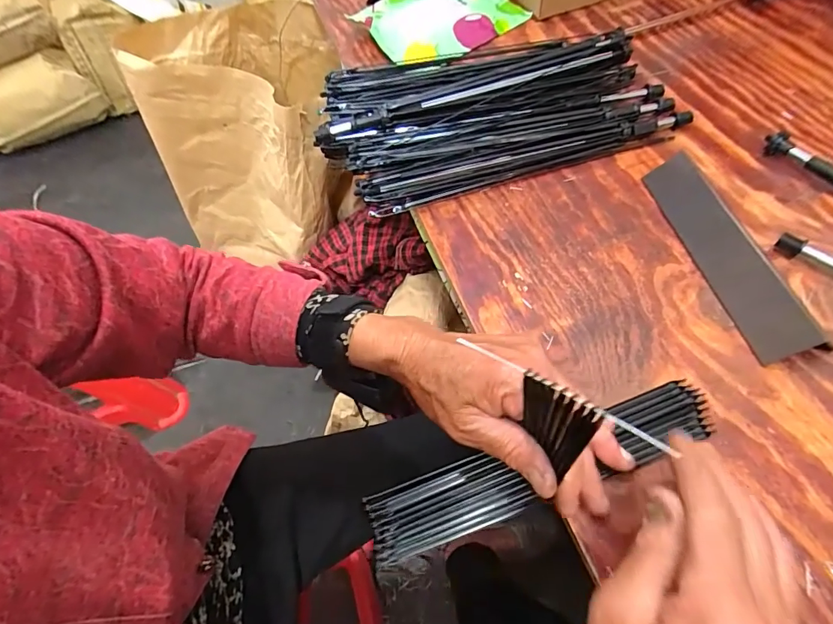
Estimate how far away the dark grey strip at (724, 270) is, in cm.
34.2
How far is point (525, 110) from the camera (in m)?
0.41
